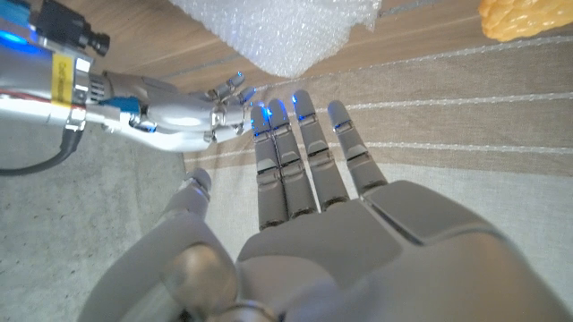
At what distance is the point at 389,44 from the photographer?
429 mm

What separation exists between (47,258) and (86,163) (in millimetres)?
283

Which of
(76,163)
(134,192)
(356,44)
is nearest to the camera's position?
(356,44)

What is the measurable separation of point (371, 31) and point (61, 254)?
104.0 cm

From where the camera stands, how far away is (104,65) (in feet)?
1.625

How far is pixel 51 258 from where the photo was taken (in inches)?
24.43

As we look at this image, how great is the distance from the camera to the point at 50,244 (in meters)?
0.618

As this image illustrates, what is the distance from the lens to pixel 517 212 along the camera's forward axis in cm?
49.4

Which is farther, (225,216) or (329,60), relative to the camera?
(225,216)

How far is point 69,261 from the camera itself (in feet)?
2.158

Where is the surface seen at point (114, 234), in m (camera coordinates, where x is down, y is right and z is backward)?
(0.244, -0.650, -0.772)

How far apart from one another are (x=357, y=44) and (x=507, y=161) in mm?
458

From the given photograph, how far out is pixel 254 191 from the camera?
0.858 meters

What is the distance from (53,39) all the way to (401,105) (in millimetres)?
668

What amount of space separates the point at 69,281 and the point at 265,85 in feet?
2.956

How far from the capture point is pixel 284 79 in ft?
2.203

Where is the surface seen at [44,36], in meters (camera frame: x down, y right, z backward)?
(-0.089, -0.176, -0.148)

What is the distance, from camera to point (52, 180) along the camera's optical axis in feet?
2.026

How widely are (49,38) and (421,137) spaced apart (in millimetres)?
700

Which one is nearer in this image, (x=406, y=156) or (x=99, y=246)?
(x=406, y=156)

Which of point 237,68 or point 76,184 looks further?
point 76,184

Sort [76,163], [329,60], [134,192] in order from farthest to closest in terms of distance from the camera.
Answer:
[134,192]
[76,163]
[329,60]

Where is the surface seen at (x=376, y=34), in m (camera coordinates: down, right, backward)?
(-0.234, 0.182, -0.384)
